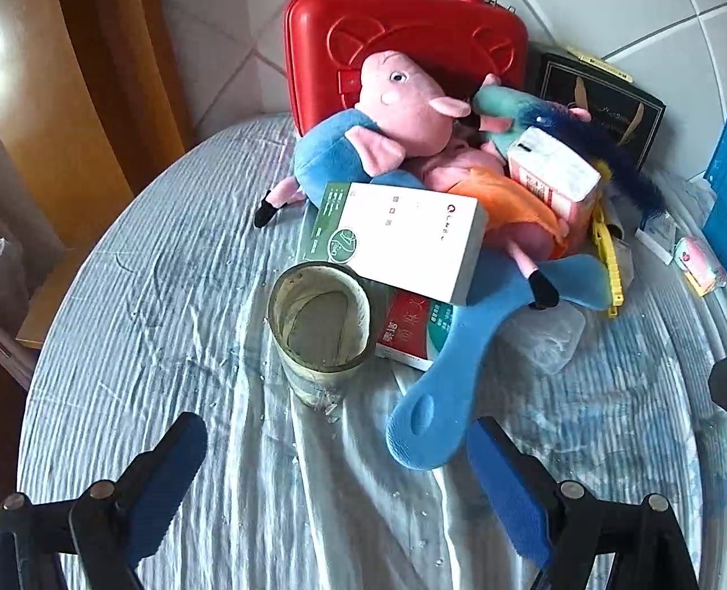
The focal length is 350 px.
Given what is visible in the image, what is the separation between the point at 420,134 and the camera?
0.304 m

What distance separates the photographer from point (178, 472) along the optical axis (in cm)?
7.9

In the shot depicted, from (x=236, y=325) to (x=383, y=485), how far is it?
178mm

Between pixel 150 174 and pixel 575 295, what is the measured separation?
69.8 centimetres

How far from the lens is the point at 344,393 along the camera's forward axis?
240 mm

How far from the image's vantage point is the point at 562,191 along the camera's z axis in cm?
25.8

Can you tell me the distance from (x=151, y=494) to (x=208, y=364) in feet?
0.690

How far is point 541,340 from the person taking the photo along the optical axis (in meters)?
0.248

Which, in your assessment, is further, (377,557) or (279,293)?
(279,293)

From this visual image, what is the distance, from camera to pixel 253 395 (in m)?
0.246

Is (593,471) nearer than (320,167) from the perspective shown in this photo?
Yes

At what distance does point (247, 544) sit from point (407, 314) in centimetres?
20.6

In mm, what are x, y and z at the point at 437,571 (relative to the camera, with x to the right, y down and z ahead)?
(53, 175, 168)

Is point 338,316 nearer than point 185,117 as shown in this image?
Yes

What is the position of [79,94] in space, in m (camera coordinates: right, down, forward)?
(-0.452, -0.348, 0.355)

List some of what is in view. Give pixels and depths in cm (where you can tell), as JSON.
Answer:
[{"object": "shut red case", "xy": [402, 23]}, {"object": "pink carton", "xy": [553, 175], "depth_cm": 26.2}, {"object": "pink pig plush", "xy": [391, 107], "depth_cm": 29.6}, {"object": "blue paddle", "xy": [447, 380], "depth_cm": 23.0}, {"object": "white box", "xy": [410, 239], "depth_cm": 24.4}, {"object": "pale striped cloth", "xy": [278, 532], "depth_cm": 18.4}]

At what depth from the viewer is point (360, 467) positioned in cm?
21.2

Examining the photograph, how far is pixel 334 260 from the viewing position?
28.0 cm
